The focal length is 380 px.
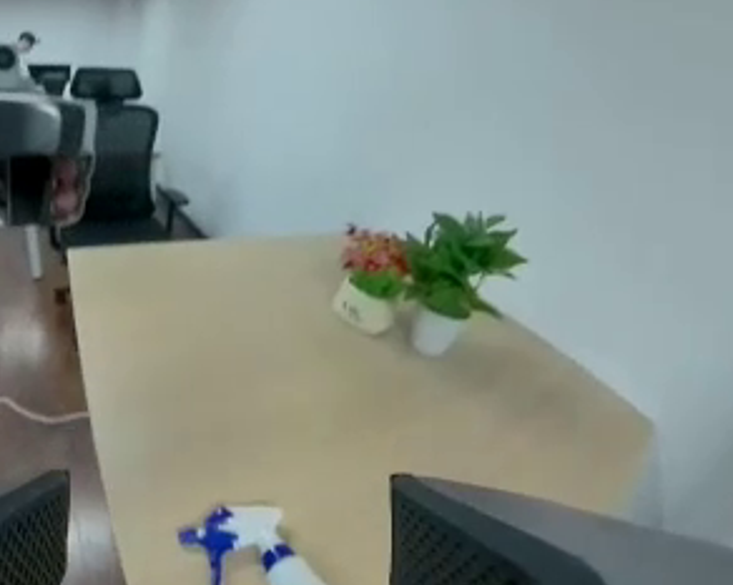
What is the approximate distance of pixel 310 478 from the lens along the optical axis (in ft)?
1.64

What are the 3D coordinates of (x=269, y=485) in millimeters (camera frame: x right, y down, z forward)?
(-116, 262, 466)

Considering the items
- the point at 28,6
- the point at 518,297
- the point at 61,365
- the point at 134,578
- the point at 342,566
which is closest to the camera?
the point at 134,578

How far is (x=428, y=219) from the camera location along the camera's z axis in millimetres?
1529

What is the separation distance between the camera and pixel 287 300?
910 mm

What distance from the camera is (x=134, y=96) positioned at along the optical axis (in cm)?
172.4

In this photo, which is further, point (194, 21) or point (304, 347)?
point (194, 21)

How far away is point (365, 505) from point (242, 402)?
0.807ft

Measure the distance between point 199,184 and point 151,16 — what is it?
2.79m

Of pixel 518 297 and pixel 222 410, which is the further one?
pixel 518 297

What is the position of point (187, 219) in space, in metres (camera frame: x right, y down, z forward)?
(-1.744, -0.748, 3.416)

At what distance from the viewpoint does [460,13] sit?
4.051 ft

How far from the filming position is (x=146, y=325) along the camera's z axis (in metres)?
0.65

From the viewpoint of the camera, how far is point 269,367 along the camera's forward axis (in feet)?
2.21

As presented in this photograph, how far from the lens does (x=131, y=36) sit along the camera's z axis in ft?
14.26

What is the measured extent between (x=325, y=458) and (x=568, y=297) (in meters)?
0.95

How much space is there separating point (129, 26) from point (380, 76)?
5463 millimetres

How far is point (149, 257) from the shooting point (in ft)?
2.91

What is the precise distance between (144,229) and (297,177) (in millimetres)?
939

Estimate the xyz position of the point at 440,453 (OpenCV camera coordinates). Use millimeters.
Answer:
(132, 263, 630)

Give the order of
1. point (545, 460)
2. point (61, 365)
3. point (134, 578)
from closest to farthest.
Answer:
point (134, 578)
point (545, 460)
point (61, 365)

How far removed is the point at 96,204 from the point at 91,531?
171.1 cm

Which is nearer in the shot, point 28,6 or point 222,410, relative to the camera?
point 222,410
